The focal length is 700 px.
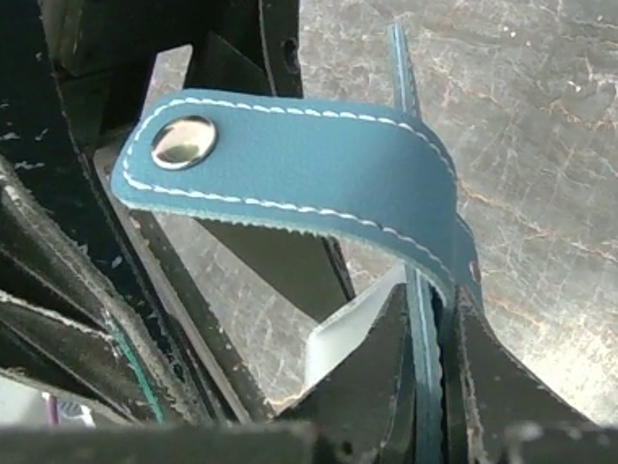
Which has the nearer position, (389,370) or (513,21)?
(389,370)

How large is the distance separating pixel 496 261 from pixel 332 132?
0.31m

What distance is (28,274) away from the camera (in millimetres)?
167

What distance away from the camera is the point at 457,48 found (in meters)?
0.44

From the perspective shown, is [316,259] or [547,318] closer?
[316,259]

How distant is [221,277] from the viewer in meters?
0.55

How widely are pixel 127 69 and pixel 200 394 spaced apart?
88mm

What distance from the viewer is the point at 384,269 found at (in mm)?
445

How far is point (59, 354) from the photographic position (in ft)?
0.58

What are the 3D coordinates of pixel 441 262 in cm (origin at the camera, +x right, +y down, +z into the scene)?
(1.9, 0.4, 10.0)

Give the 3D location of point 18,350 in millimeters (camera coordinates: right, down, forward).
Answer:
(-65, 27, 177)

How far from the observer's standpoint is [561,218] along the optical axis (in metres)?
0.37

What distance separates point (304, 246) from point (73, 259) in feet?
0.24

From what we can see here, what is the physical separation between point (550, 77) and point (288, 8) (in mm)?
245

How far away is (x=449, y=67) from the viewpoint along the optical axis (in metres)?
0.44

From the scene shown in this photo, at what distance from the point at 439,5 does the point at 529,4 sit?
68mm

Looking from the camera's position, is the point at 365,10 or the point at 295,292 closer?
the point at 295,292

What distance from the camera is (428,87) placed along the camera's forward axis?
451mm

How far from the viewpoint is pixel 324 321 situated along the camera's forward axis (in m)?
0.21

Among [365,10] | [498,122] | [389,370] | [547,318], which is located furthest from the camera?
[365,10]

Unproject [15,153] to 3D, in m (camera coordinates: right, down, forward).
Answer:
(-0.052, -0.014, 0.140)

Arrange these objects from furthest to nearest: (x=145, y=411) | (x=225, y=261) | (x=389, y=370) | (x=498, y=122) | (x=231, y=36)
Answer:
(x=225, y=261) → (x=498, y=122) → (x=231, y=36) → (x=145, y=411) → (x=389, y=370)
